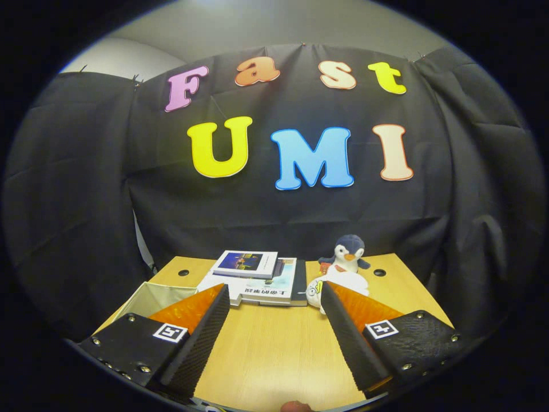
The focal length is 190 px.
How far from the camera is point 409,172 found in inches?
27.43

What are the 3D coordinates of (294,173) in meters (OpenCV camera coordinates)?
(0.086, -0.165, 0.807)

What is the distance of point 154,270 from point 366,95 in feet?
5.67

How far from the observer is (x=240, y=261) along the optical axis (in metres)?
0.67

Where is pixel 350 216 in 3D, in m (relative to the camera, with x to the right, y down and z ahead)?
(0.345, 0.050, 0.806)

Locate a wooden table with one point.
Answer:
[270,354]

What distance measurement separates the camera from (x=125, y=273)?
0.76 metres

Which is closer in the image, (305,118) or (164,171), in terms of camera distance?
(305,118)

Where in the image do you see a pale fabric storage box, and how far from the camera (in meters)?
(155, 297), 0.421 meters

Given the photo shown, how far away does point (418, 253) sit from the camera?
27.30 inches

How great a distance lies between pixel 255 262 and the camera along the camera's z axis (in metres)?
0.66

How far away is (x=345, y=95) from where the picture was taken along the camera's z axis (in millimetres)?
681

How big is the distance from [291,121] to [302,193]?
0.38m

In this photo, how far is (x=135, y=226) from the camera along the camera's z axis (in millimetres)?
943

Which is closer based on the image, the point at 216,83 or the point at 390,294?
the point at 390,294

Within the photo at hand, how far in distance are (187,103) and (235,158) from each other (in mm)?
478

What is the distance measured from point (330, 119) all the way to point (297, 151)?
0.768 ft

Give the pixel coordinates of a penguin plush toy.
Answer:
(347, 254)

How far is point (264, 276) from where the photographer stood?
59.1 centimetres

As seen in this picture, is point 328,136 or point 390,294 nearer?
point 390,294
